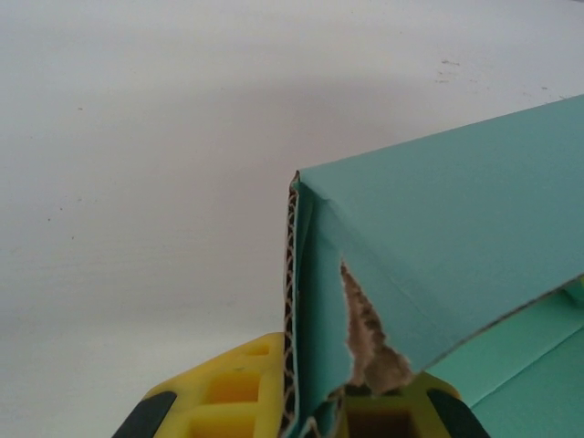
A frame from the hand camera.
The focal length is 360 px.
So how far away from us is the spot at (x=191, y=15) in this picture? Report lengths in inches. 11.5 in
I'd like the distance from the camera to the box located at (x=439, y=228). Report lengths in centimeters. 7.6 cm
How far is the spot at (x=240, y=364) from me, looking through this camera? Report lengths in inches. 2.9 in
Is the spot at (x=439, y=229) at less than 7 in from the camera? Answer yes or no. Yes
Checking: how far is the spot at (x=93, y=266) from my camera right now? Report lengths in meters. 0.203 m
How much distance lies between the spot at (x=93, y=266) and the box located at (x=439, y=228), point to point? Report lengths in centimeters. 19.3 cm
